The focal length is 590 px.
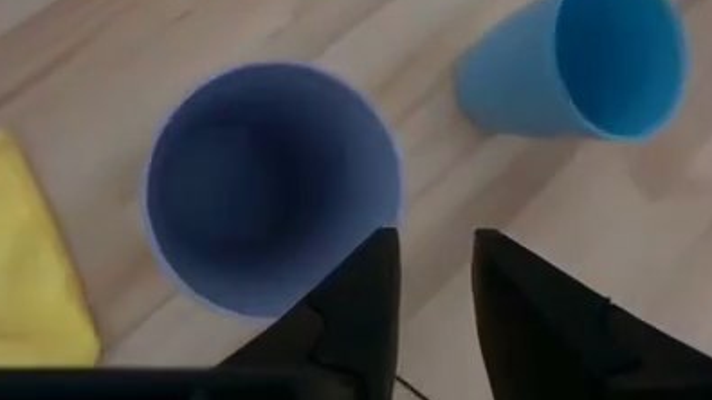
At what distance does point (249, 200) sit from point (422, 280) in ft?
0.35

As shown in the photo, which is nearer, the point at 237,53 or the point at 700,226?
the point at 237,53

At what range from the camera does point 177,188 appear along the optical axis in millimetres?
280

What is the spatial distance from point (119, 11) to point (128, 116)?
1.95 inches

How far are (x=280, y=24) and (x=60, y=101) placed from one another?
110 millimetres

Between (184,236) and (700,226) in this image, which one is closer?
(184,236)

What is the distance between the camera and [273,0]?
29.7 centimetres

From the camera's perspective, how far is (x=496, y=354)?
9.1 cm

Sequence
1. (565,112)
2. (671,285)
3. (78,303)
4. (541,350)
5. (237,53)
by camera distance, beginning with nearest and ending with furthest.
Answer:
(541,350) → (565,112) → (78,303) → (237,53) → (671,285)

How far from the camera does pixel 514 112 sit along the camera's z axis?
277mm

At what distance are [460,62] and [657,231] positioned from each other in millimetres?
183

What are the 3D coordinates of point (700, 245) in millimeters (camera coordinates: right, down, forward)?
(242, 32, 398)

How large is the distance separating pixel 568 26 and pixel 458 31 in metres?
0.06

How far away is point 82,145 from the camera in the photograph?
0.891 ft

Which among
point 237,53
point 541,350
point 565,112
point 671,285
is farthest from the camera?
point 671,285

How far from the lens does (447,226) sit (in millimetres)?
334

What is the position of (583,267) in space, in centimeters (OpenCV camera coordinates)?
(14.4, 4.3, 36.5)

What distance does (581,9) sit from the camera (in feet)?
0.92

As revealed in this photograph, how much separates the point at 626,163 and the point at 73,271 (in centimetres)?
32.8

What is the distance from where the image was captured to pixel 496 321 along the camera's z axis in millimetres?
90

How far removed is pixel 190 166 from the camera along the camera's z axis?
28.1cm

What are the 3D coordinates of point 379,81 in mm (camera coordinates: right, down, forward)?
(13, -65, 318)
